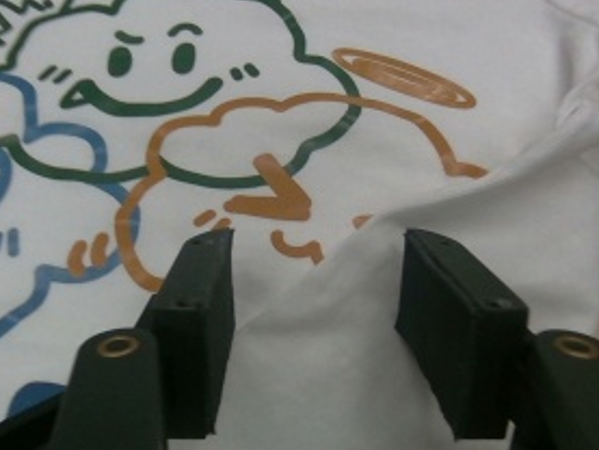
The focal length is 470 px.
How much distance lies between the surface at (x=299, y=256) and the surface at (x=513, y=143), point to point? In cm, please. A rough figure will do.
about 7 cm
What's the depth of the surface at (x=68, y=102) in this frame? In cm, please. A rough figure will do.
about 14 cm
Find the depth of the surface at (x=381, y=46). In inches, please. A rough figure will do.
about 6 in
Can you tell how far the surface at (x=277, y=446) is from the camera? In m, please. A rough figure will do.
about 0.10 m
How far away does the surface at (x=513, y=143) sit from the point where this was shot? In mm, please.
about 133 mm
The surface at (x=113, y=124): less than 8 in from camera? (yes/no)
yes
